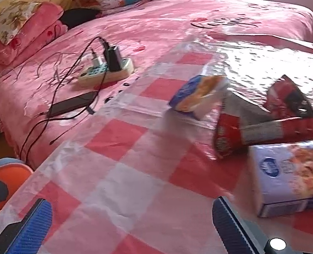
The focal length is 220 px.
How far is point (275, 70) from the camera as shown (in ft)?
0.963

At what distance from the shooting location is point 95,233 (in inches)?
6.14

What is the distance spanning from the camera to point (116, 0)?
1725 mm

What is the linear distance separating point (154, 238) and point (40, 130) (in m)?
0.465

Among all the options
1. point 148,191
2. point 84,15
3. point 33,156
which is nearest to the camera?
point 148,191

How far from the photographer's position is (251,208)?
5.81 inches

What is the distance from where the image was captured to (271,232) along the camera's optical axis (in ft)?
0.420

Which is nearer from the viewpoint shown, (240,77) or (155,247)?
(155,247)

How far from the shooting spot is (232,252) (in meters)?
0.082

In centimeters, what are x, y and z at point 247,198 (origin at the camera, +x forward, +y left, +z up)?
(15.5, -7.2, -5.4)

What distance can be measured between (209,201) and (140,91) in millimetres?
202

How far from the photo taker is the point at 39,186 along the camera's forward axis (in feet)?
0.684

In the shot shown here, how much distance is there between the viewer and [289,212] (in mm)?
132

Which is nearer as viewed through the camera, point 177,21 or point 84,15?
point 177,21

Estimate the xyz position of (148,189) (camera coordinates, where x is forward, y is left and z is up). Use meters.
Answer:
(0.182, 0.006, -0.053)

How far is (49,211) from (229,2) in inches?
63.22

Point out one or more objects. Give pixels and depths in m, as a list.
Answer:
- red wrapper (267, 126): 0.171 m
- blue snack bag (195, 96): 0.213 m
- pale purple packet (297, 178): 0.129 m

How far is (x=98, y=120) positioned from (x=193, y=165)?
0.147 m
